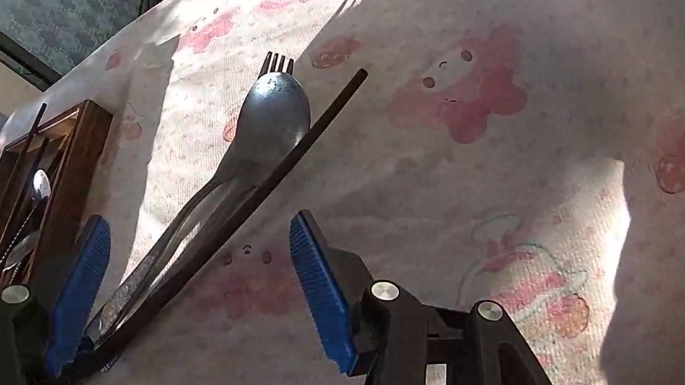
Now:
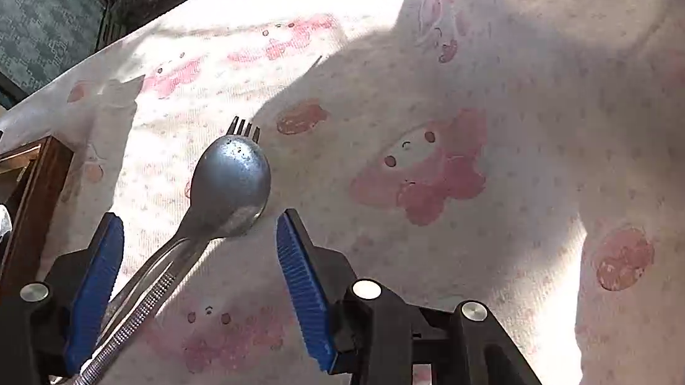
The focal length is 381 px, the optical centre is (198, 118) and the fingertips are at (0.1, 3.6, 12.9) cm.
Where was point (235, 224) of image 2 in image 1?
[274, 156]
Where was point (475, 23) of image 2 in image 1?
out of view
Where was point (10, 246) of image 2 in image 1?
[48, 209]
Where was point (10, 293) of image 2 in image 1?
[45, 256]
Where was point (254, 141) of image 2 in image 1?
[290, 74]
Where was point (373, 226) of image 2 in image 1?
[414, 147]
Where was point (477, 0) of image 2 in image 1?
out of view
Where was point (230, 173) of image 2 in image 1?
[268, 109]
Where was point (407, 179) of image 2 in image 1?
[447, 97]
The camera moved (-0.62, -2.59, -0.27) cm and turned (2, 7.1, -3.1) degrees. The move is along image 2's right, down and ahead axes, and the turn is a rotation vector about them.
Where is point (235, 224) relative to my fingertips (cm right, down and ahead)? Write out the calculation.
Same point in image 1: (274, 156)
Lens distortion: small
Without the rotation = (274, 156) rotated by (-2, -7.1, 3.1) degrees = (224, 172)
Parallax in y = 172 - 224 = -52 px
Pixels from centre = 172 - 118 = 54 px
Depth = (focal length · move down - pixels from centre · move ahead) / parallax = (381 · (-2.59) - 54 · (-0.27)) / (-52) = (-986.79 - (-14.58)) / (-52) = -972.21 / (-52) = 18.7 cm
Right of the camera = (x - centre x) · depth / focal length = (235 - 198) · 18.7 / 381 = 1.8 cm
Down from the camera = (y - centre y) · depth / focal length = (224 - 118) · 18.7 / 381 = 5.2 cm
Offset = (right, down, depth) - fingertips = (1.8, 5.2, 18.7) - (0.1, 3.6, 12.9) = (1.7, 1.6, 5.8) cm
Between the fingers? no
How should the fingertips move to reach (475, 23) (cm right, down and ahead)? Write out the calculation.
Same point in image 1: out of view, so can't triangulate
Depth by eye ≈ 13.3 cm
Right of the camera ≈ 12.4 cm
Down from the camera ≈ -4.3 cm
Offset = (right, down, depth) - fingertips = (12.4, -4.3, 13.3) - (0.1, 3.6, 12.9) = (12.3, -7.9, 0.4) cm
Between the fingers? no
